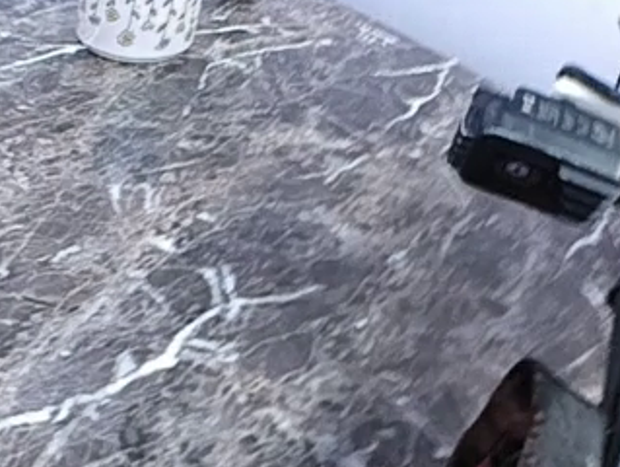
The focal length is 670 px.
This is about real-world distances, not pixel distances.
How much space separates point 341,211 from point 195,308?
0.114m

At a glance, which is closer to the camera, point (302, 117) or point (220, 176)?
point (220, 176)

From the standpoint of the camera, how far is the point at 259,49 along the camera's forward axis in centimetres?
50.6

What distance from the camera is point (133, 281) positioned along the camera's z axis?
0.943 ft

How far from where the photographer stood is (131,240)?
12.12 inches

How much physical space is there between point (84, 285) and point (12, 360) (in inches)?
2.00

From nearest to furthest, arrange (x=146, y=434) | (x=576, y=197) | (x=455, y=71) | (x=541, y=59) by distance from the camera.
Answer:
(x=576, y=197)
(x=146, y=434)
(x=455, y=71)
(x=541, y=59)

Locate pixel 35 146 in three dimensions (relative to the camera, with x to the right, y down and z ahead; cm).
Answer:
(-15.0, -4.8, 34.4)

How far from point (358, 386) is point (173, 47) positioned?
282mm

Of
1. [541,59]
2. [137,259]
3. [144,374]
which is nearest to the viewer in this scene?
[144,374]

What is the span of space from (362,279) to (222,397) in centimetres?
10.4

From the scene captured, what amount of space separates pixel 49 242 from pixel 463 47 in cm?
50.7

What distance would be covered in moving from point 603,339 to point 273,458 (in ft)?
0.668

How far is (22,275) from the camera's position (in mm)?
274

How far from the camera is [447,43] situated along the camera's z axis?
676mm

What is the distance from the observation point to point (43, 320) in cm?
25.8

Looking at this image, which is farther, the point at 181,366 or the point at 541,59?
the point at 541,59

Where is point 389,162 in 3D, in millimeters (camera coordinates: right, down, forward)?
(50, -45, 421)

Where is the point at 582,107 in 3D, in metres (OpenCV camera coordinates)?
(0.082, -0.040, 0.190)

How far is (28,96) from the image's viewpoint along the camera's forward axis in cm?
38.0

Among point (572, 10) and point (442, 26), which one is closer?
point (572, 10)

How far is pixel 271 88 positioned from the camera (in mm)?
459

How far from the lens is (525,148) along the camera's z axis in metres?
0.189
